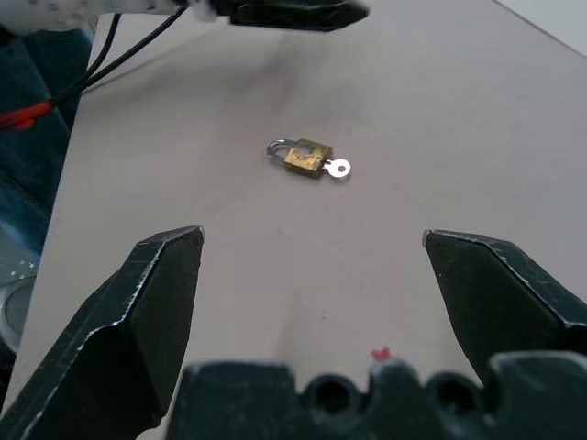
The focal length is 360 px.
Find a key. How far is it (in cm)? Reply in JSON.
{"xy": [337, 168], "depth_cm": 22.4}
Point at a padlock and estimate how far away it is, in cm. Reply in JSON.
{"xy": [304, 156], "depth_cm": 22.4}
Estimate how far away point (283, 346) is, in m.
0.161
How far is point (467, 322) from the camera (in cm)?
8.2
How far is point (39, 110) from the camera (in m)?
0.300
